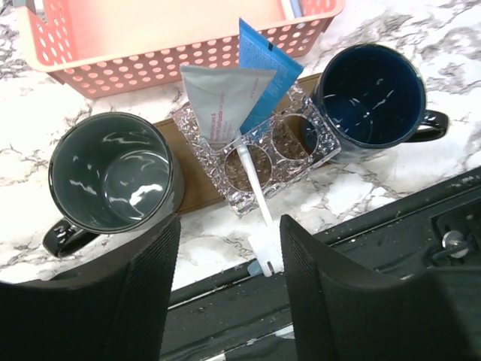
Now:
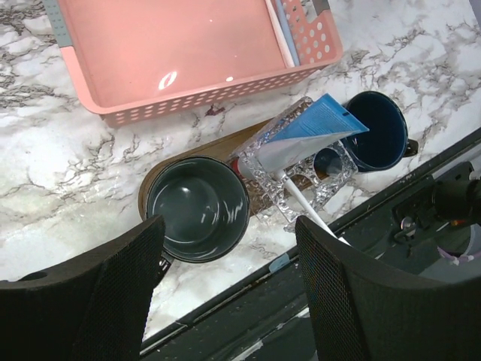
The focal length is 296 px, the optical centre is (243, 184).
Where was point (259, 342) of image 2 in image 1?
[222, 355]
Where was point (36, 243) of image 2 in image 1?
[7, 205]
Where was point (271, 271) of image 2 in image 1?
[251, 274]
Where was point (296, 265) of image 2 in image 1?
[282, 271]
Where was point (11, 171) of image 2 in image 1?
out of view
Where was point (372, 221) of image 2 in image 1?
[398, 231]
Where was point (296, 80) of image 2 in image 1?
[297, 48]
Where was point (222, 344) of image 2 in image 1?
[177, 347]
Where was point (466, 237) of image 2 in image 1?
out of view
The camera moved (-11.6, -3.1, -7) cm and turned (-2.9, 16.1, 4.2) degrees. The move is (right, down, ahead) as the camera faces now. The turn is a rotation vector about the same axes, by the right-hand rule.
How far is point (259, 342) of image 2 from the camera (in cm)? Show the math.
In image 1: (222, 355)
Lens distortion: small
With the camera's turn undone = (222, 355) rotated by (2.9, -16.1, -4.2) degrees = (149, 348)
Disparity in x = 149 − 259 = -110 px
Pixels from centre = 149 − 243 = -94 px
Depth = (focal length × move right − pixels from centre × move ahead) ÷ disparity = (296 × (-11.6) − (-94) × (-7)) ÷ (-110) = (-3433.6 − 658) ÷ (-110) = -4091.6 ÷ (-110) = 37.2 cm
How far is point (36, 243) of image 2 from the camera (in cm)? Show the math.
In image 1: (7, 205)
Lens distortion: small
With the camera's turn undone = (7, 205) rotated by (2.9, -16.1, -4.2) degrees = (-170, 221)
Disparity in x = -170 − 36 = -206 px
Pixels from centre = -170 − 243 = -413 px
Depth = (focal length × move right − pixels from centre × move ahead) ÷ disparity = (296 × (-11.6) − (-413) × (-7)) ÷ (-206) = (-3433.6 − 2891) ÷ (-206) = -6324.6 ÷ (-206) = 30.7 cm
